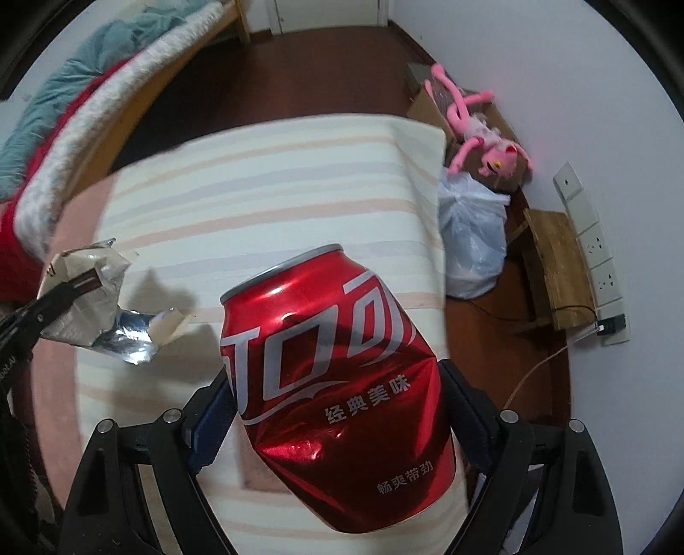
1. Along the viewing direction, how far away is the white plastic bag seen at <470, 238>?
56.2 cm
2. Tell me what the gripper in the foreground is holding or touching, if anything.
It is holding a dented red drink can between its two black jaws.
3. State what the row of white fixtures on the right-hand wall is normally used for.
Plugging in electrical devices
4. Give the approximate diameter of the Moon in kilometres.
About 3,475 km
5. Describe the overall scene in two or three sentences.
A gripper is in front of a table covered with a striped cloth, in a room with a dark reddish-brown floor. Bedding is visible at the upper left, and a crumpled silvery wrapper is on the left. Along the white wall on the right are a pink plush toy in a box, a plastic bag, a small wooden stool and a row of wall sockets.
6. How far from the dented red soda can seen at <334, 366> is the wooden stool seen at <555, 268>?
55.9 cm
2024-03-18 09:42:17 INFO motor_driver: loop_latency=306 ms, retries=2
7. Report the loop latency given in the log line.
306 ms
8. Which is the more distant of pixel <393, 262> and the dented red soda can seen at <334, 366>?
pixel <393, 262>
